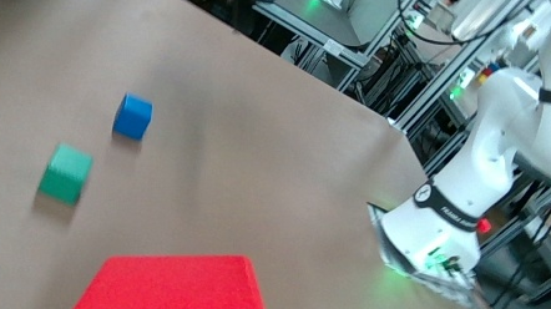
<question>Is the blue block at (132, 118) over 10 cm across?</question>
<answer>no</answer>
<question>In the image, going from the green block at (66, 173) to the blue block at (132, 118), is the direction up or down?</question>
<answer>up</answer>
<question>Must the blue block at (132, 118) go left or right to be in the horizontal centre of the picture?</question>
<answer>right</answer>
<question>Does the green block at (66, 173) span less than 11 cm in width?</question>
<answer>yes</answer>
